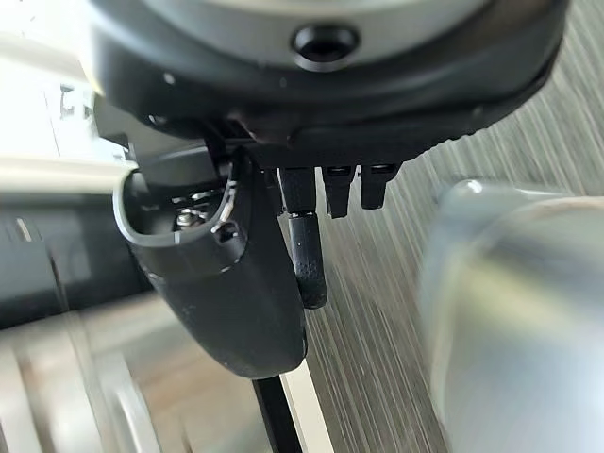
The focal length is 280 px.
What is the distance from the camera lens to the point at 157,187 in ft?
0.20

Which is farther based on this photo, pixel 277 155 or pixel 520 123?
pixel 520 123

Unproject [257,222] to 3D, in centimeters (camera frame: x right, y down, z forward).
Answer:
(-1.0, -0.3, 6.3)

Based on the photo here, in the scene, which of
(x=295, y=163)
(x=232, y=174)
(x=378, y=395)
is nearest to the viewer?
(x=232, y=174)

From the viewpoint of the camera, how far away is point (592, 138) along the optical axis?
0.45m

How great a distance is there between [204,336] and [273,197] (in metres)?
0.08

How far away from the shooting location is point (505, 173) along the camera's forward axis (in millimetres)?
509

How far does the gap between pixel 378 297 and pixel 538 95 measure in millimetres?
477

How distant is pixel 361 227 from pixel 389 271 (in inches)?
4.54

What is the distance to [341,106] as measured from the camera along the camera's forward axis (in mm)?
48

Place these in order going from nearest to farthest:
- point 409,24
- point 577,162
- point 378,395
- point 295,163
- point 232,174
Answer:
point 409,24 → point 232,174 → point 295,163 → point 577,162 → point 378,395

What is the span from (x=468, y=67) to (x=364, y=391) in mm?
767

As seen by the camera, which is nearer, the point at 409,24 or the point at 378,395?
the point at 409,24

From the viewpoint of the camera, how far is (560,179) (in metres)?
0.47

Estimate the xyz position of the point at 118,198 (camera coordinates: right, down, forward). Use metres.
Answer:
(-0.039, -0.008, 0.061)

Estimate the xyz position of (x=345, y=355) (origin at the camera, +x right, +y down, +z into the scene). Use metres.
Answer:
(0.112, 0.295, 0.706)

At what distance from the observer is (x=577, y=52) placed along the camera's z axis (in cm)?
45.2

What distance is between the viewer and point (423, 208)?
22.84 inches

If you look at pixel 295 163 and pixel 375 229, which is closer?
pixel 295 163

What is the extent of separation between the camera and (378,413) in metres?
0.67

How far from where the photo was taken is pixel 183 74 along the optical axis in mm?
44

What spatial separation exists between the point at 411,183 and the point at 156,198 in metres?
0.60

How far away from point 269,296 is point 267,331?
13mm
